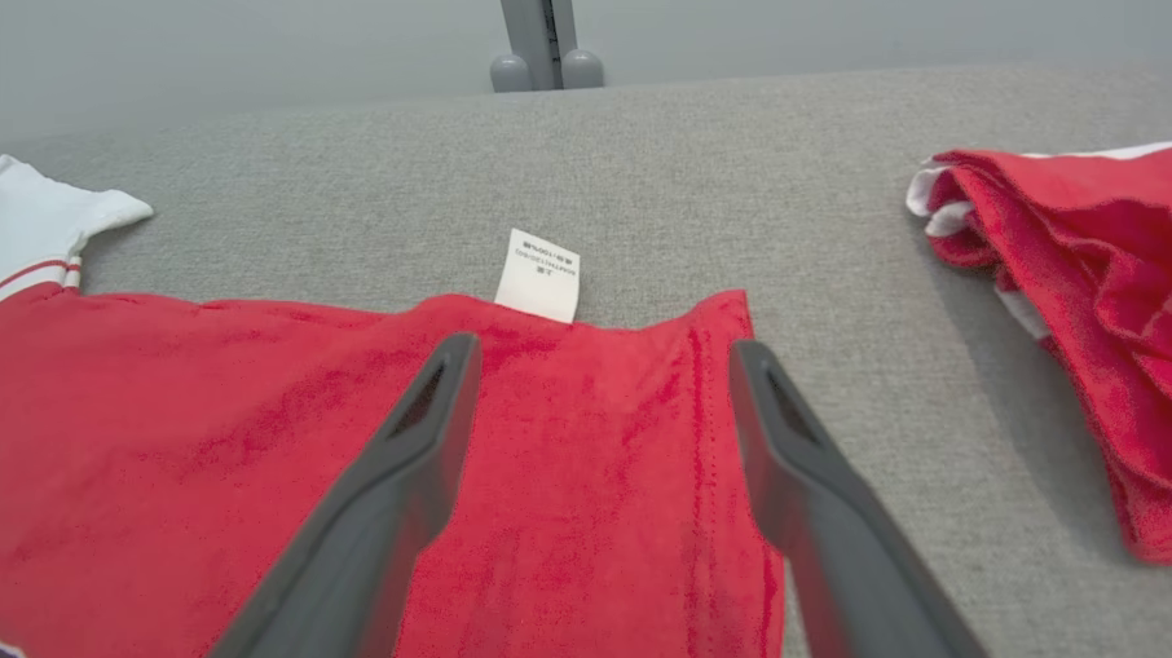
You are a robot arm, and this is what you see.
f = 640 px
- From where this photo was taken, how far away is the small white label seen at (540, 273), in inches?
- About 8.0 inches
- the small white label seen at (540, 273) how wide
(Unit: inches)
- About 1.0 inches
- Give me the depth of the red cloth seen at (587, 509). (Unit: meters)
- About 0.164 meters
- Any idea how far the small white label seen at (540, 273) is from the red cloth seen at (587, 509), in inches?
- About 3.0 inches
